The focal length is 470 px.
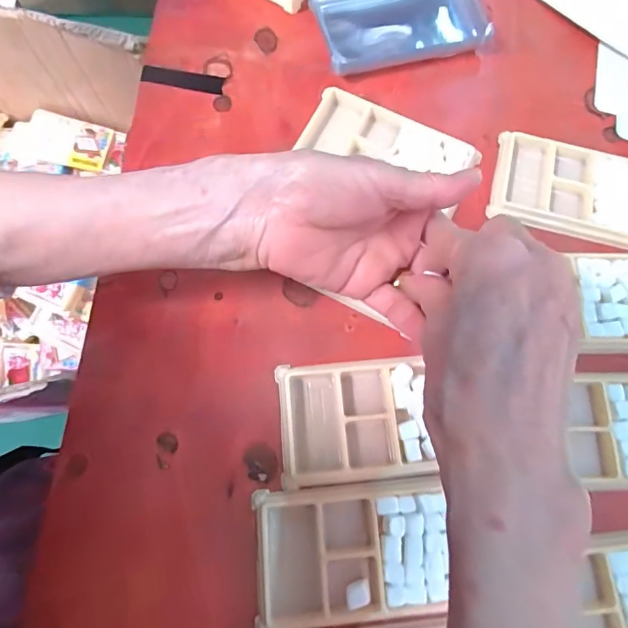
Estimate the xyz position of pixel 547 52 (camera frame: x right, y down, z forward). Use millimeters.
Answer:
(209, -233, 416)

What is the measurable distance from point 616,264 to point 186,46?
15.19 inches

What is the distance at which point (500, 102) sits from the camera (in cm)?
41.0

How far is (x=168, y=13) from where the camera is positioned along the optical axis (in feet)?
1.376

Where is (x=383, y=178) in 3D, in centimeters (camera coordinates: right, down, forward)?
(3.2, -6.1, 21.4)

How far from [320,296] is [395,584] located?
0.192 m

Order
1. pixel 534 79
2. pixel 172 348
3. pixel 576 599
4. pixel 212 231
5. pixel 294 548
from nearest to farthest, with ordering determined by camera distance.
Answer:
pixel 576 599 < pixel 212 231 < pixel 294 548 < pixel 172 348 < pixel 534 79

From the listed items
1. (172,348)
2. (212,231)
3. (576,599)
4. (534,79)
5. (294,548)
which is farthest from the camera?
(534,79)

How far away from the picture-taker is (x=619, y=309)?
32.9 centimetres

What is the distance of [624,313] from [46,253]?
0.371 meters

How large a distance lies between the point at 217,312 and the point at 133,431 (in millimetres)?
96

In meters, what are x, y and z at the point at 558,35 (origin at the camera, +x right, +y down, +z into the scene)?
(0.223, -0.252, 0.422)

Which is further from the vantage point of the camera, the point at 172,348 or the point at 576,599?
the point at 172,348

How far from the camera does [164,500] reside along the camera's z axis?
0.293 meters

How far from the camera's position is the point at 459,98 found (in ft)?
1.349

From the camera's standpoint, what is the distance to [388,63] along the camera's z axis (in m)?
0.403

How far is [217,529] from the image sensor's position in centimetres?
28.8

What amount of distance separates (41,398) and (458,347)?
448 mm

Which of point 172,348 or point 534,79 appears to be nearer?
point 172,348

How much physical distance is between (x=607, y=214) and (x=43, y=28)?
1.867ft

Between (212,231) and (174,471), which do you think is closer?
(212,231)

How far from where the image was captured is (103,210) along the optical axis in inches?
9.16

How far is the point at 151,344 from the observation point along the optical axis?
330 mm
